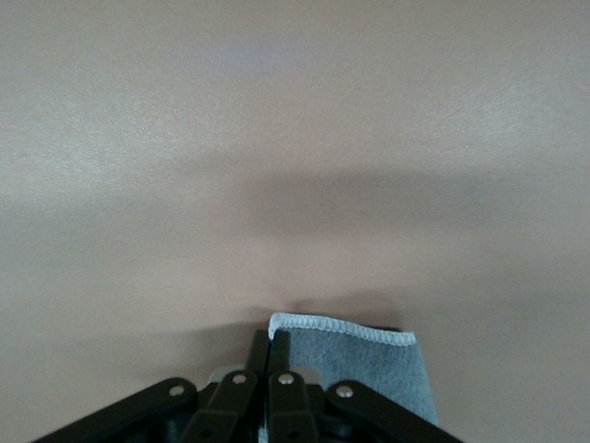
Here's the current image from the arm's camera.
The camera is separated from the towel near (x=373, y=365) by 16.6 centimetres.
The distance between the lens and pixel (x=519, y=277) is 17.1 centimetres.
The depth of pixel (x=219, y=276) is 16.4 centimetres.
Measured from the camera, pixel (x=211, y=105) is 15.4 centimetres away.
